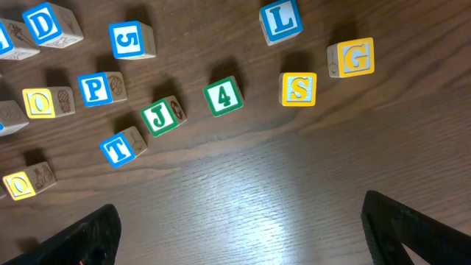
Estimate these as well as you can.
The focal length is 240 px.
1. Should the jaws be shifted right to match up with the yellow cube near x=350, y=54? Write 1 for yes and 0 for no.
1
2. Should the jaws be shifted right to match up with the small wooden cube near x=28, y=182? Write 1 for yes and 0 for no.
0
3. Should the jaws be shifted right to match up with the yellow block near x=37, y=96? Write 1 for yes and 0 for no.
0
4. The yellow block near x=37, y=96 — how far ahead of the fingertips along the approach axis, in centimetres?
15.6 centimetres
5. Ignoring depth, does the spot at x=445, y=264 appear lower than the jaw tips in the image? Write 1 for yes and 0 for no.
1
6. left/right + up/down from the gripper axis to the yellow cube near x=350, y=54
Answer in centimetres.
10.1 centimetres to the right and 4.6 centimetres up
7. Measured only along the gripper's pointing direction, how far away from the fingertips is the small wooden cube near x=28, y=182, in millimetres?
140 millimetres
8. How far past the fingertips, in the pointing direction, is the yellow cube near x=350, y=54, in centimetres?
14.3 centimetres
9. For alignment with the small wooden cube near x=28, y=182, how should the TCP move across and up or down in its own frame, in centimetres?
22.6 centimetres to the left and 8.9 centimetres down
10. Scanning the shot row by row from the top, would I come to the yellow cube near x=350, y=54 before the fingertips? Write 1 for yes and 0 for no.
1
